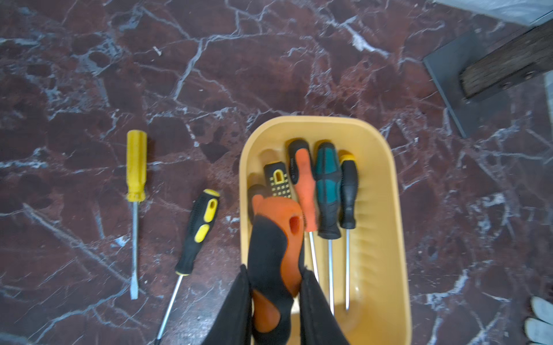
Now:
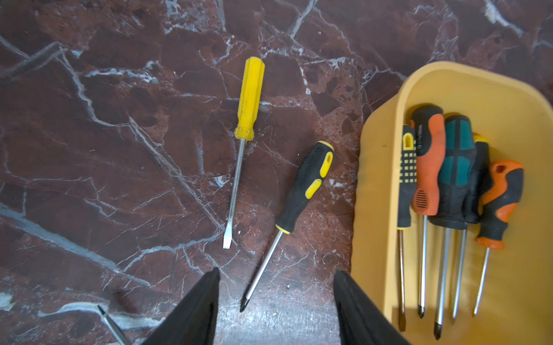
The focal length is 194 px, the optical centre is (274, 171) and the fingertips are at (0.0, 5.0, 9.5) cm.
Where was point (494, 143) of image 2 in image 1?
[359, 159]
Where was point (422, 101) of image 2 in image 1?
[292, 136]
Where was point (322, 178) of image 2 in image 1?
[209, 222]
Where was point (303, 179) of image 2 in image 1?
[191, 227]
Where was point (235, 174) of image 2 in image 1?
[133, 233]
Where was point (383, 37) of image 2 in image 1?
[261, 82]
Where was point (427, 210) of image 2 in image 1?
[307, 228]
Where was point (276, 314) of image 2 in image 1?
[190, 344]
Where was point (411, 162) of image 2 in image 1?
[284, 192]
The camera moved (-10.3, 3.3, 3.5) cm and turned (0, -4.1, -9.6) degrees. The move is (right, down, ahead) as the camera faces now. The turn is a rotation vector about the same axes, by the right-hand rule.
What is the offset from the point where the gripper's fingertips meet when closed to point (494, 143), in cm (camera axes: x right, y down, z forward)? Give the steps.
Match in image 1: (359, 159)
Lens distortion: small
With the camera's turn undone = (359, 159) rotated by (0, 4.1, 9.6) degrees = (377, 175)
Disparity in x = 377 - 494 = -117 px
Pixels from centre = 377 - 274 = 103 px
Depth = (focal length * move right - pixels from centre * move ahead) / disparity = (194 * (-10.3) - 103 * 3.5) / (-117) = (-1998.2 - 360.5) / (-117) = -2358.7 / (-117) = 20.2 cm
Right of the camera = (x - centre x) * depth / focal length = (494 - 274) * 20.2 / 194 = 22.9 cm
Down from the camera = (y - centre y) * depth / focal length = (143 - 171) * 20.2 / 194 = -2.9 cm
Offset = (right, down, depth) - fingertips = (22.9, -2.9, 20.2) - (0.0, 5.0, 9.5) = (22.9, -7.9, 10.7) cm
Would closing now pinch that exact spot? no
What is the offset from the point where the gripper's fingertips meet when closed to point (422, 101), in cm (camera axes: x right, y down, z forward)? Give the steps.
Match in image 1: (292, 136)
Lens distortion: small
With the camera's turn undone = (292, 136) rotated by (0, 4.1, 9.6) degrees = (312, 140)
Disparity in x = 312 - 422 = -110 px
Pixels from centre = 312 - 274 = 38 px
Depth = (focal length * move right - pixels from centre * move ahead) / disparity = (194 * (-10.3) - 38 * 3.5) / (-110) = (-1998.2 - 133) / (-110) = -2131.2 / (-110) = 19.4 cm
Right of the camera: about 14.9 cm
Down from the camera: about -6.6 cm
Offset = (right, down, depth) - fingertips = (14.9, -6.6, 19.4) - (0.0, 5.0, 9.5) = (14.9, -11.6, 9.9) cm
Would closing now pinch that exact spot? no
